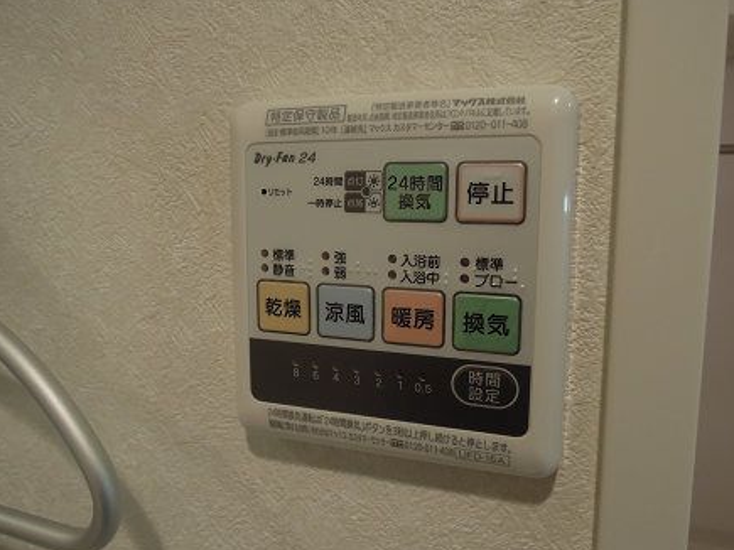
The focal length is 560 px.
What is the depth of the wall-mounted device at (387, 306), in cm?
18.8
